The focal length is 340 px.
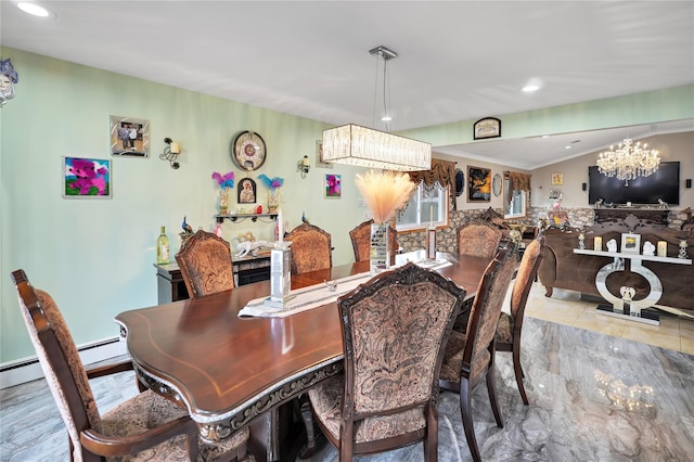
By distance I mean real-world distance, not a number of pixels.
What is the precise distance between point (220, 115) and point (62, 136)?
1.36 metres

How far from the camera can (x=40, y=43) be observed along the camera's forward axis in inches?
92.9

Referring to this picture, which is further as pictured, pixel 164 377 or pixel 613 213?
pixel 613 213

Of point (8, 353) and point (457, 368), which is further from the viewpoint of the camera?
point (8, 353)

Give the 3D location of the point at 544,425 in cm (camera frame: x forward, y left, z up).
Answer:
(210, -120, -118)

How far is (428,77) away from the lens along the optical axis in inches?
116

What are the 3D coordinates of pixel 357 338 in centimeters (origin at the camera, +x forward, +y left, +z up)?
(119, -4, -37)

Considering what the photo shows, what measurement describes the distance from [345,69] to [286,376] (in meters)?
2.44

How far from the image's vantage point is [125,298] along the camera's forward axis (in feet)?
9.95

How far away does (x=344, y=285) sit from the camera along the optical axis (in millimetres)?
2311

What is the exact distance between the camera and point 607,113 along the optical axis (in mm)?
3547

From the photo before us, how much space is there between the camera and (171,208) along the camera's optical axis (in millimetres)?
3270

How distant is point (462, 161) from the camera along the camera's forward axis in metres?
7.08

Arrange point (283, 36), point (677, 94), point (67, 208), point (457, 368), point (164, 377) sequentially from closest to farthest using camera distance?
1. point (164, 377)
2. point (457, 368)
3. point (283, 36)
4. point (67, 208)
5. point (677, 94)

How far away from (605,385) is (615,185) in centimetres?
874

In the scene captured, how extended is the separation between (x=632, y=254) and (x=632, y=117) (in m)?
1.55

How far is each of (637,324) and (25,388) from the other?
18.6ft

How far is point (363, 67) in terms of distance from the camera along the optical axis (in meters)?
2.74

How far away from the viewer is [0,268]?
2.46 metres

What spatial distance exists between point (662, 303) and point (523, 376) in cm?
258

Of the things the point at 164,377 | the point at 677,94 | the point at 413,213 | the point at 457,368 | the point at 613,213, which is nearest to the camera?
the point at 164,377

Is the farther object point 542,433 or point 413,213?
point 413,213

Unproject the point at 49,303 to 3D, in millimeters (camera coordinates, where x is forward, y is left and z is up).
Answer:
(1158, 999, -242)
